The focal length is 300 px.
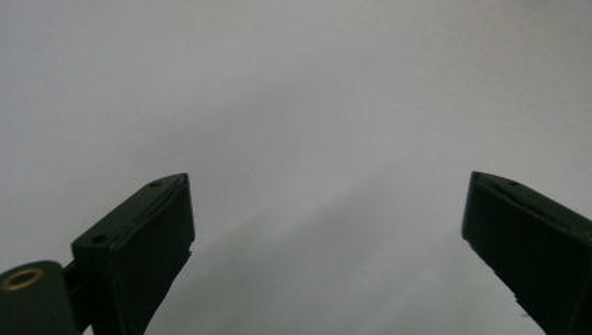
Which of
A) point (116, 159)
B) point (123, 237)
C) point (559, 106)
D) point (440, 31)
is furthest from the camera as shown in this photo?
point (440, 31)

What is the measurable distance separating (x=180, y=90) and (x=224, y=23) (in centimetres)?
6.2

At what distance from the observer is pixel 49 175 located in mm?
133

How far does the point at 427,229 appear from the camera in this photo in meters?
0.13

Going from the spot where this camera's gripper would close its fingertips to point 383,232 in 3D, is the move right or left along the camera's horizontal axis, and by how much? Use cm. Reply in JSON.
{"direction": "right", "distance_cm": 2.7}

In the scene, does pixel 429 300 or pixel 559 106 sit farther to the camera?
pixel 559 106

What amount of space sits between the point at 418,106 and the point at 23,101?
8.17 inches

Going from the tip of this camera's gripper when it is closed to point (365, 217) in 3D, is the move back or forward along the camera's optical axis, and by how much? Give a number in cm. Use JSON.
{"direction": "forward", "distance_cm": 2.0}

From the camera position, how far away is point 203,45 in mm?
182

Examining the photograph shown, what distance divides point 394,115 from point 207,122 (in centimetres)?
9.9

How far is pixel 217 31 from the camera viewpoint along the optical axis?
18.9 cm

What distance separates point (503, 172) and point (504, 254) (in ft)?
0.29

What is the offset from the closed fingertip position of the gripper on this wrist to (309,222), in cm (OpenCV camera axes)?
(-0.4, 1.7, 1.7)

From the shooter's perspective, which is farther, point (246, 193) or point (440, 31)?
point (440, 31)

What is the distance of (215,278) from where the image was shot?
0.382 ft

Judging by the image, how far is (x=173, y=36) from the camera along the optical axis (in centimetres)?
18.4

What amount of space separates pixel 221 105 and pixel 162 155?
0.131ft

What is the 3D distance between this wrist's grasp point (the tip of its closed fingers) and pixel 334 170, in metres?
0.03

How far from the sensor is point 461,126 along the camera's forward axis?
6.39 inches

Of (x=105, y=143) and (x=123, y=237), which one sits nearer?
(x=123, y=237)

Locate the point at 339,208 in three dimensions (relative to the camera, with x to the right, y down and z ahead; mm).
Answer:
(20, 18, 134)

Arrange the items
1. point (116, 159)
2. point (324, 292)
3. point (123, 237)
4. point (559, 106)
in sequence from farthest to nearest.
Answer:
point (559, 106), point (116, 159), point (324, 292), point (123, 237)

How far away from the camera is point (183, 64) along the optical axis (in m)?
0.17

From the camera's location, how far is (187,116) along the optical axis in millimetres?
154

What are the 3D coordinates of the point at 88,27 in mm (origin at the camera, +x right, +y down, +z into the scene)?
(-127, -86, 184)

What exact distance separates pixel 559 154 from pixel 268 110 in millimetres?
154

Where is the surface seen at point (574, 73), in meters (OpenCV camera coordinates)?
(0.176, -0.059, 0.189)
